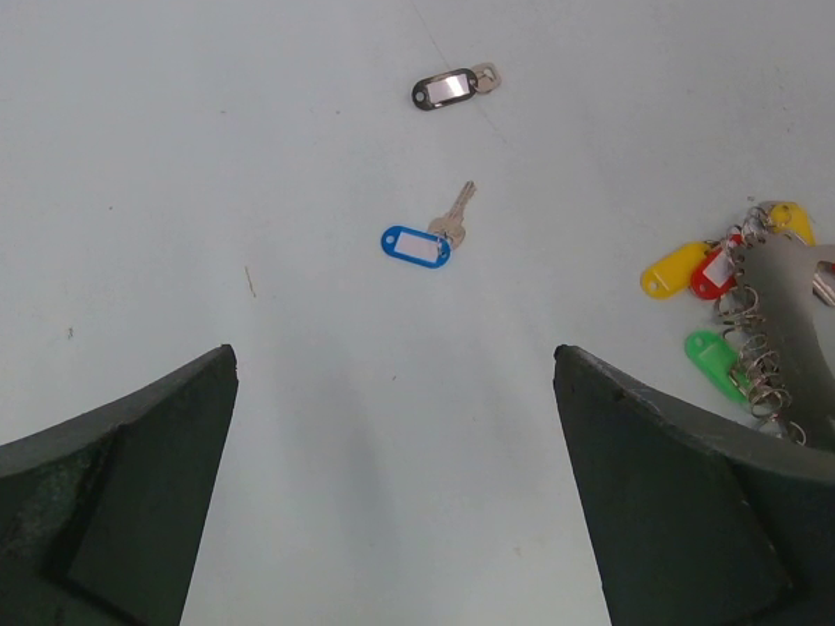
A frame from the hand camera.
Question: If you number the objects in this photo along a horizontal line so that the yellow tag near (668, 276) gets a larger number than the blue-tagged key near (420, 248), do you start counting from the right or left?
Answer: left

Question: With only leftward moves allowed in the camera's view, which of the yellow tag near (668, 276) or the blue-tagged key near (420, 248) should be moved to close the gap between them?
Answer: the yellow tag

